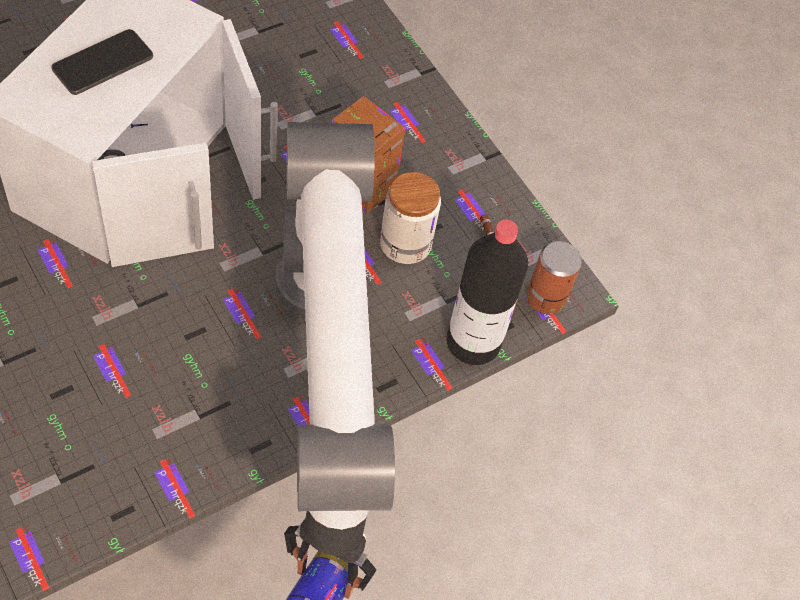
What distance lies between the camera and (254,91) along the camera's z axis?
1834 millimetres

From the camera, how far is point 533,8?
3359 mm

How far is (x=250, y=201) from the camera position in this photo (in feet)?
6.706

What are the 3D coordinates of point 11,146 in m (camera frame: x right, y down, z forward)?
(-0.578, -0.228, 1.815)

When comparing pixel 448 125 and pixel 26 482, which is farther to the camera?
pixel 448 125

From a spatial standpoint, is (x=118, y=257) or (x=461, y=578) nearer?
(x=118, y=257)

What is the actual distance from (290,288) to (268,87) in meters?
0.449

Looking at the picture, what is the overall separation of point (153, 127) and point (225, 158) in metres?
0.135

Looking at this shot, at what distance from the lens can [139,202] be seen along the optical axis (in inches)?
71.91

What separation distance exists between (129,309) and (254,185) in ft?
0.957

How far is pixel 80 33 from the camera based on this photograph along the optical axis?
73.26 inches

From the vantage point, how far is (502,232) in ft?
5.498

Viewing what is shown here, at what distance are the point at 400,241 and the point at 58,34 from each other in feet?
2.011

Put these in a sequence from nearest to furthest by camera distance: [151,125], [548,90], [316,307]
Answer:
[316,307]
[151,125]
[548,90]

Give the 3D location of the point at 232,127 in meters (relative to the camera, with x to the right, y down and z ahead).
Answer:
(-0.282, -0.291, 2.057)

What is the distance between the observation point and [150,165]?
1761mm

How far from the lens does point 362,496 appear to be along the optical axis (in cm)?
141.5
